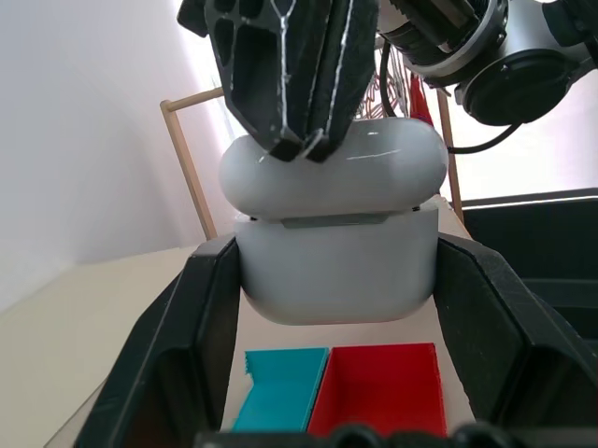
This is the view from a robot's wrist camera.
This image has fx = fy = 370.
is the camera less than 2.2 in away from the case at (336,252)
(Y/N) N
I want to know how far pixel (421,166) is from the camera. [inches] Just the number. 3.0
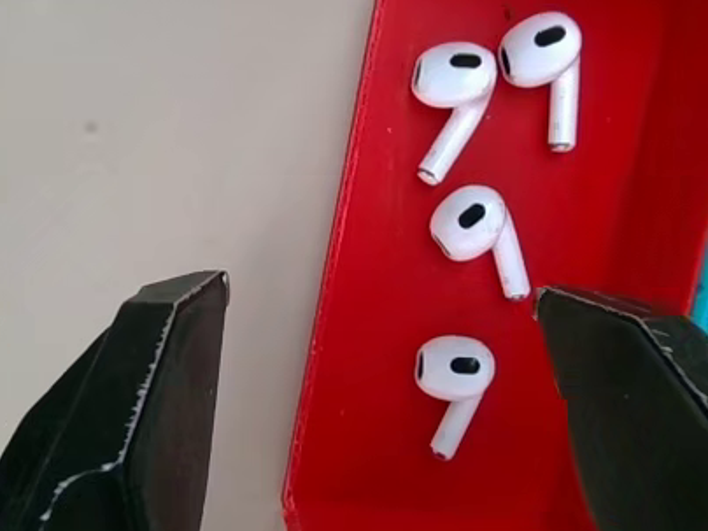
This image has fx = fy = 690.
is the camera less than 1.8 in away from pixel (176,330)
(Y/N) N
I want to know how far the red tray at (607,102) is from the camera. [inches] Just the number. 6.8
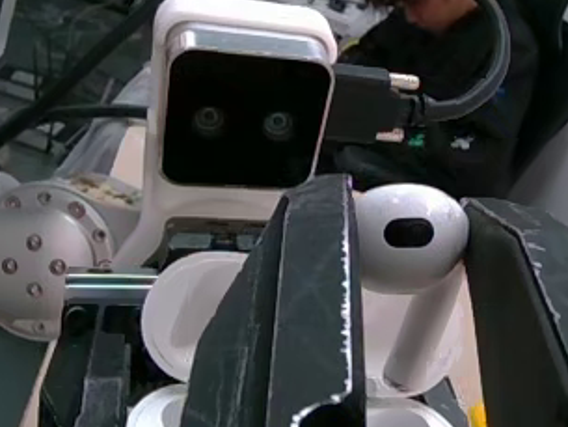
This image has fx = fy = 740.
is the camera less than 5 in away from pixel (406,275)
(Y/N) Y
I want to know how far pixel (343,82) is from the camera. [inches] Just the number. 7.6
